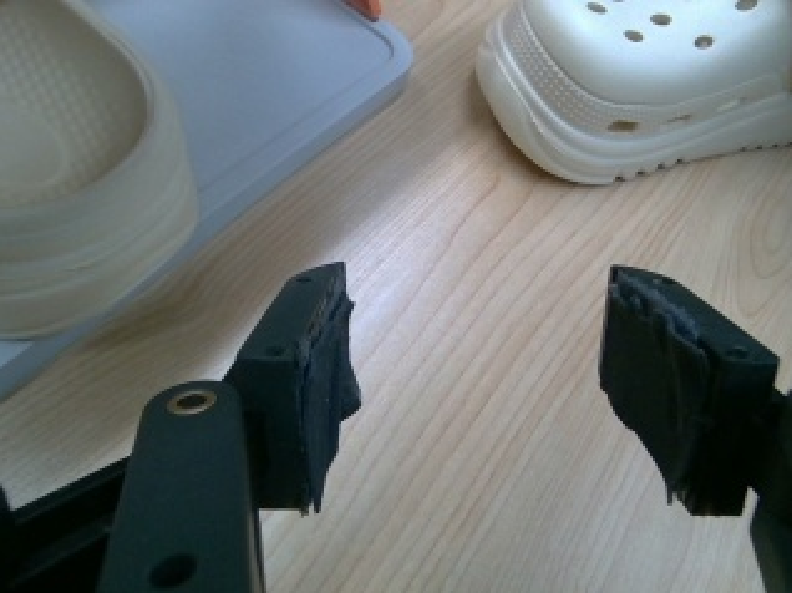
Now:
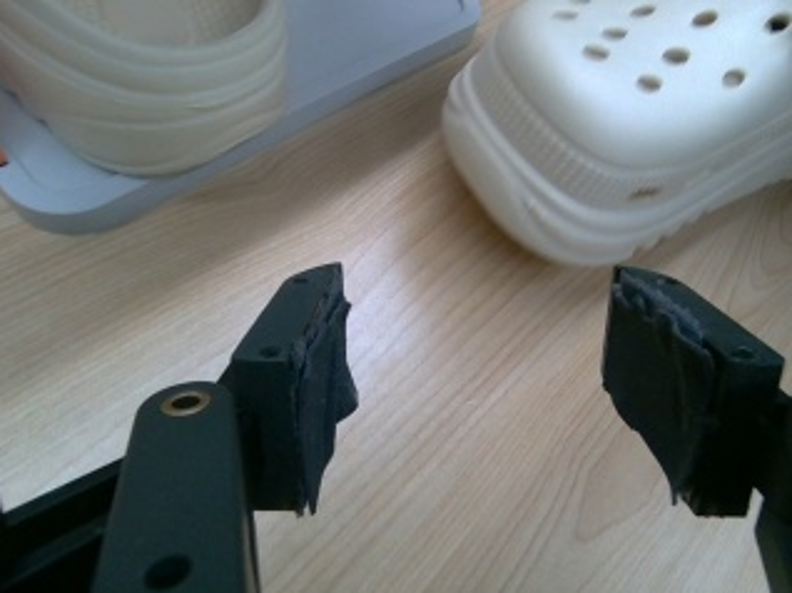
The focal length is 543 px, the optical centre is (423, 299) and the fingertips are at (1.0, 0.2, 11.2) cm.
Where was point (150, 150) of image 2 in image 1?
[27, 316]
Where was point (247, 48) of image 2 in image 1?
[137, 182]
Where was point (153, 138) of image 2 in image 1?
[27, 304]
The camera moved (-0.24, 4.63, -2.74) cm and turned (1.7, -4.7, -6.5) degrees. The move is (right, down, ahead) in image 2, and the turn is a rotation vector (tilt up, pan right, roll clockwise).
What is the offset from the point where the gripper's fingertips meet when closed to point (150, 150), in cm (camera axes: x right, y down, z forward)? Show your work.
In image 1: (27, 316)
Lens distortion: small
Corrected for the turn = (27, 316) rotated by (-1.7, 4.7, 6.5) degrees = (91, 291)
Disparity in y = 291 - 150 = 141 px
Pixels from centre = 291 - 299 = -8 px
Depth = (focal length * move down - pixels from centre * move ahead) / disparity = (543 * 4.63 - (-8) * (-2.74)) / 141 = (2514.09 - 21.92) / 141 = 2492.17 / 141 = 17.7 cm
Right of the camera = (x - centre x) * depth / focal length = (150 - 423) * 17.7 / 543 = -8.9 cm
Down from the camera = (y - centre y) * depth / focal length = (150 - 299) * 17.7 / 543 = -4.9 cm
From the fingertips = (right, down, depth) - fingertips = (-8.9, -4.9, 17.7) - (1.0, 0.2, 11.2) = (-9.9, -5.1, 6.5) cm
Is that point where the fingertips would close? no
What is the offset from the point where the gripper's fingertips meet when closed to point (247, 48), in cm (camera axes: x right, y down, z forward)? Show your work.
In image 1: (137, 182)
Lens distortion: small
Corrected for the turn = (137, 182) rotated by (-1.7, 4.7, 6.5) degrees = (207, 175)
Disparity in y = 175 - 48 = 127 px
Pixels from centre = 175 - 299 = -124 px
Depth = (focal length * move down - pixels from centre * move ahead) / disparity = (543 * 4.63 - (-124) * (-2.74)) / 127 = (2514.09 - 339.76) / 127 = 2174.33 / 127 = 17.1 cm
Right of the camera = (x - centre x) * depth / focal length = (247 - 423) * 17.1 / 543 = -5.5 cm
Down from the camera = (y - centre y) * depth / focal length = (48 - 299) * 17.1 / 543 = -7.9 cm
From the fingertips = (right, down, depth) - fingertips = (-5.5, -7.9, 17.1) - (1.0, 0.2, 11.2) = (-6.5, -8.1, 5.9) cm
Is that point where the fingertips would close? no
